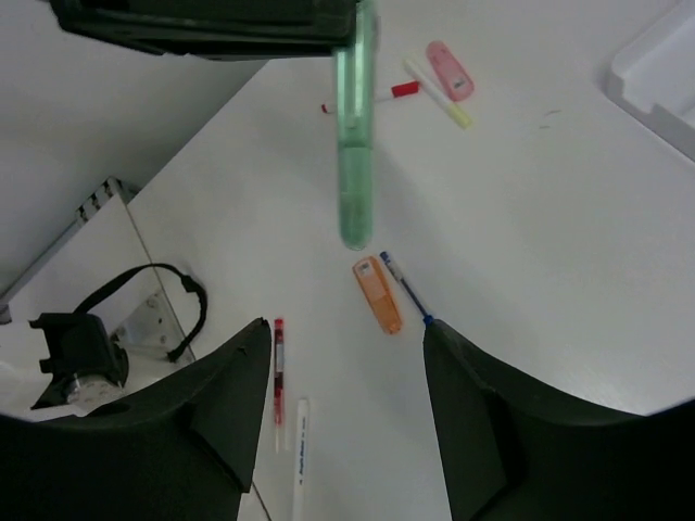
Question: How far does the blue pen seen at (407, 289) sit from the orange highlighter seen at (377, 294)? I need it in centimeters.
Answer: 3.1

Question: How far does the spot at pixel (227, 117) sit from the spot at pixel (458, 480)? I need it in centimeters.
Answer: 60.4

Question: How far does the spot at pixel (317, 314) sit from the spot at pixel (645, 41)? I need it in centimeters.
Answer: 40.6

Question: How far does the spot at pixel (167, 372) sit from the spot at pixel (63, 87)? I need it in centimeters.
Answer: 40.6

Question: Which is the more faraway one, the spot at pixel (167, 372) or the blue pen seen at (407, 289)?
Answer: spot at pixel (167, 372)

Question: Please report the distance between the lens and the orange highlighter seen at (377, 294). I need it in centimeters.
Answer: 43.6

